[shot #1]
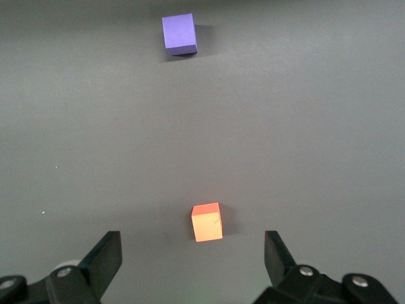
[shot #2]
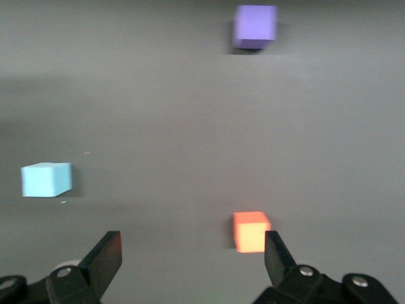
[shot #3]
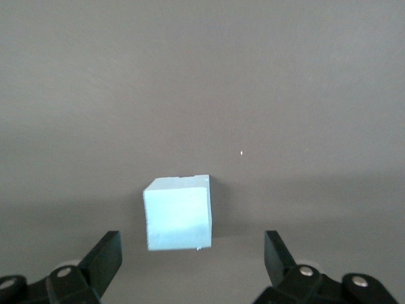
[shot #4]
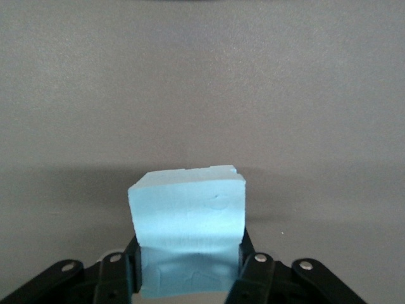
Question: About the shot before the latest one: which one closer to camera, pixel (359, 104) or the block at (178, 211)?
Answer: The block at (178, 211)

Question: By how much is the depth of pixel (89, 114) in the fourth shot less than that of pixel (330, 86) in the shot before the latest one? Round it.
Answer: 6 centimeters

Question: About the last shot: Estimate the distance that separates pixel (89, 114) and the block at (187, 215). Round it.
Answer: Roughly 14 centimeters

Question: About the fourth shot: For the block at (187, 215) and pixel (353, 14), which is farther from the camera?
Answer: Pixel (353, 14)

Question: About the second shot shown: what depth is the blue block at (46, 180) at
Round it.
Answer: Roughly 48 centimeters

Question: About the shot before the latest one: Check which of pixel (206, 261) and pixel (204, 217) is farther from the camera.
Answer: Pixel (206, 261)

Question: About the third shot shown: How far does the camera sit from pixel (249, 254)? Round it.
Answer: Roughly 29 centimeters

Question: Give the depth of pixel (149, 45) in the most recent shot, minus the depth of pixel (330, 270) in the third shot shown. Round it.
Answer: -10 centimeters

